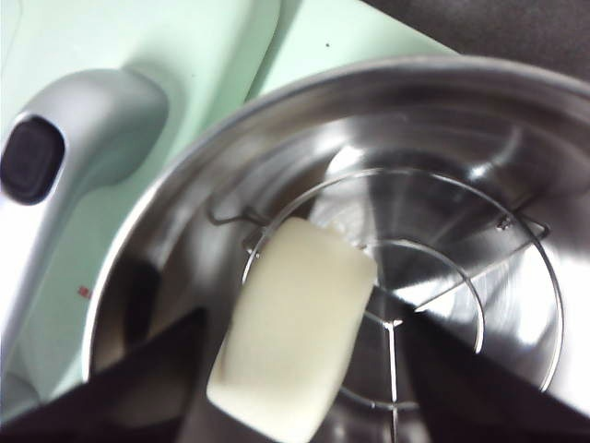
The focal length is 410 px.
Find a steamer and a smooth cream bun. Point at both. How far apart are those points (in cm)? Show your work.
Steamer: at (442, 121), depth: about 11.1 cm
Smooth cream bun: at (304, 278), depth: about 10.7 cm
Gap in the image plane: about 5.5 cm
Depth gap = 11.1 - 10.7 = 0.4 cm
Distance = sqrt(gap in the image plane^2 + depth gap^2) = sqrt(5.5^2 + 0.4^2) = 5.5 cm
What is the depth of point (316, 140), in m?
0.12
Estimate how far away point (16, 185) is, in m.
0.11
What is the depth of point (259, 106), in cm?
8.2
